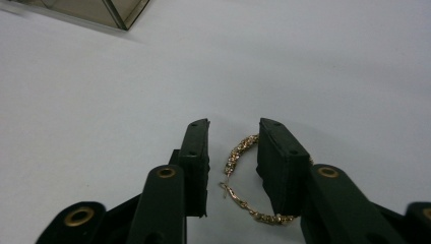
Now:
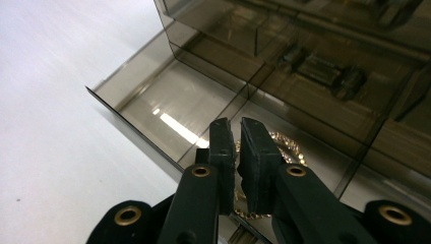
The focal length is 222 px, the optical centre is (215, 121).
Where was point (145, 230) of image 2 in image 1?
on the gripper
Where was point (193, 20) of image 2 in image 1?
out of view
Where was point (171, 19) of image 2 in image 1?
out of view
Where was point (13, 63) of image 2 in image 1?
out of view
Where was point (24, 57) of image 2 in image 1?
out of view
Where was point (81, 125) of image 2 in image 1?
out of view
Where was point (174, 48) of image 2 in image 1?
out of view
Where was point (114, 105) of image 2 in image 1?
out of view
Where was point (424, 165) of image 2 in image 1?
out of view
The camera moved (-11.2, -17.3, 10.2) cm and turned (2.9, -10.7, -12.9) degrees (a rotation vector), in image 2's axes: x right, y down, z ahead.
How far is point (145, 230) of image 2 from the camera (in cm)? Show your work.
Same point in image 1: it moves with the camera, so can't triangulate
Depth by eye ≈ 5.2 cm
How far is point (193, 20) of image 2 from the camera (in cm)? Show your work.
Same point in image 1: out of view, so can't triangulate
Depth by eye ≈ 13.5 cm
